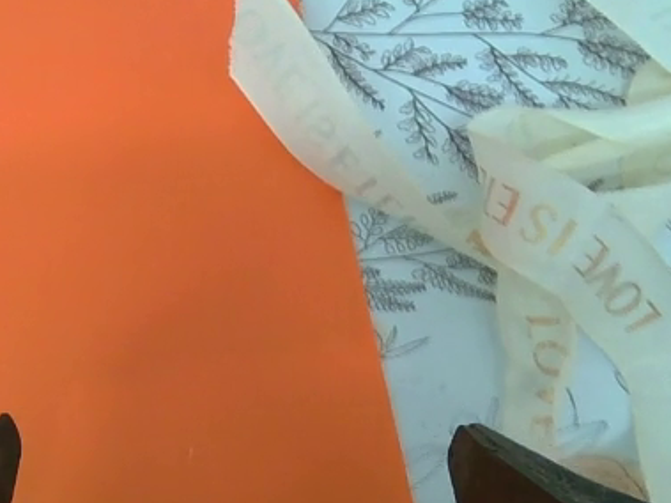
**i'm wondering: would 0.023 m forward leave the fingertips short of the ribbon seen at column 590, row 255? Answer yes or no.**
yes

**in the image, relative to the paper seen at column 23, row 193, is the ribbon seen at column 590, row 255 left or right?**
right

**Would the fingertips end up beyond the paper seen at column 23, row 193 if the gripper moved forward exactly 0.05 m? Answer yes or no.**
no

